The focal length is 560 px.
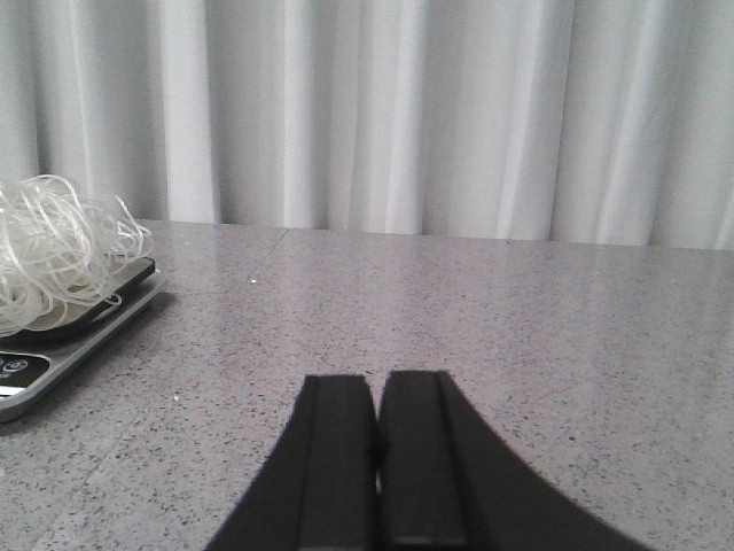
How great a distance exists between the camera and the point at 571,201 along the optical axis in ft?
2.35

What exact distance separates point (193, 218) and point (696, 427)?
0.60 meters

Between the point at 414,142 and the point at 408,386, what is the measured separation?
2.010 feet

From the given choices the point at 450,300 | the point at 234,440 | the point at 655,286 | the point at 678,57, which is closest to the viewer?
the point at 234,440

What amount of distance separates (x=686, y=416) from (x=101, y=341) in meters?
0.37

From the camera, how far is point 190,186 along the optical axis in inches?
28.51

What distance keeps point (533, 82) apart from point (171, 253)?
1.472 ft

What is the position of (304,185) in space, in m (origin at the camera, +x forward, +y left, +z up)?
(0.717, 0.075, 0.098)

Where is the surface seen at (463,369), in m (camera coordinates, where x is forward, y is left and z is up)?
(0.385, -0.068, -0.073)

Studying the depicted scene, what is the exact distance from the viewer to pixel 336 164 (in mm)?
722

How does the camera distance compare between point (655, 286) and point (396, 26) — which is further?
point (396, 26)

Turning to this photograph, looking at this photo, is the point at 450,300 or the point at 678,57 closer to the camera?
the point at 450,300

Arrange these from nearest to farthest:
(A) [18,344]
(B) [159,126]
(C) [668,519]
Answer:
(C) [668,519]
(A) [18,344]
(B) [159,126]

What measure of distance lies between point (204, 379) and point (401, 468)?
0.30m

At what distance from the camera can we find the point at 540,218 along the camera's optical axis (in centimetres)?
71.7

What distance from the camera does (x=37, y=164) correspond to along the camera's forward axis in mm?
736

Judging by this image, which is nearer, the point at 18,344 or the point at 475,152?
the point at 18,344

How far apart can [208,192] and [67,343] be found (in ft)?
1.31

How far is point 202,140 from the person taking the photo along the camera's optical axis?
701 mm

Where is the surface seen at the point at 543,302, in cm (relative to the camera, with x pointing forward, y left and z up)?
(50.8, -16.1, -3.6)

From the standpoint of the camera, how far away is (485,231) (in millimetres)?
731

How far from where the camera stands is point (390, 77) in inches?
26.69

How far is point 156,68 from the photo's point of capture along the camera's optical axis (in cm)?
70.5
